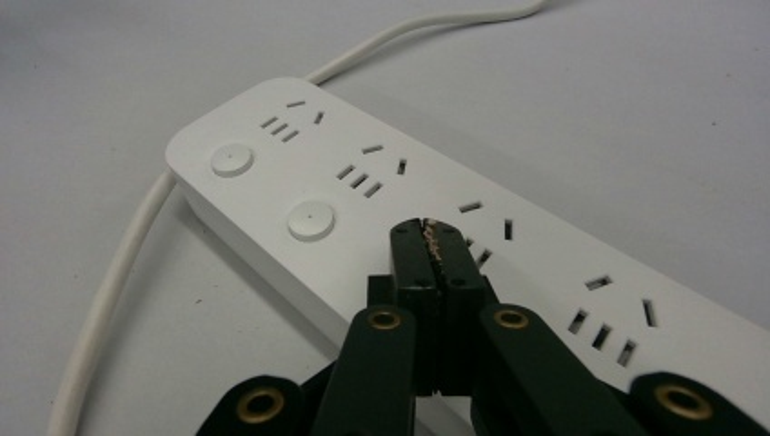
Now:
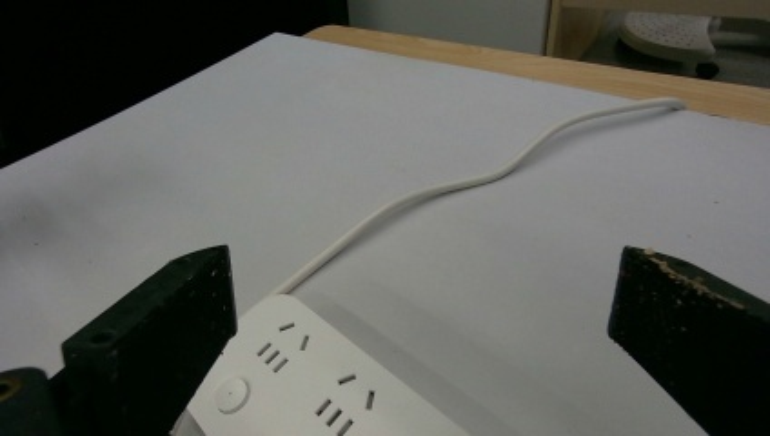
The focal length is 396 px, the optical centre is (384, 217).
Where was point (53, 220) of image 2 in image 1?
out of view
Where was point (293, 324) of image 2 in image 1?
[303, 102]
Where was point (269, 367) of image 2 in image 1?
[276, 138]
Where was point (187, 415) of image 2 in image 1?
[169, 206]
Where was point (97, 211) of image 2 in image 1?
[36, 18]
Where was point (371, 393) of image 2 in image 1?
[402, 161]
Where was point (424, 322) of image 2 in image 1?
[444, 134]
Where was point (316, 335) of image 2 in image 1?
[333, 111]
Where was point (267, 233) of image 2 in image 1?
[258, 49]
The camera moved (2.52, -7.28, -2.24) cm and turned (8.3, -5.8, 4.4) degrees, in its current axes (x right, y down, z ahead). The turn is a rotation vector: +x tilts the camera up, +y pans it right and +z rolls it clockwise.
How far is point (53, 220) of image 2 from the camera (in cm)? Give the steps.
In image 1: out of view, so can't triangulate
Estimated depth ≈ 33.4 cm
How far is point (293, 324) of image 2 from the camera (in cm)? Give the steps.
In image 1: (303, 102)
Lens distortion: small
With the camera's turn undone = (303, 102) rotated by (-8.3, 5.8, -4.4) degrees = (340, 168)
Shift in y = 168 − 324 = -156 px
Pixels from centre = 168 − 217 = -49 px
Depth = (focal length × move down − pixels from centre × move ahead) / shift = (396 × (-7.28) − (-49) × (-2.24)) / (-156) = (-2882.88 − 109.76) / (-156) = -2992.64 / (-156) = 19.2 cm
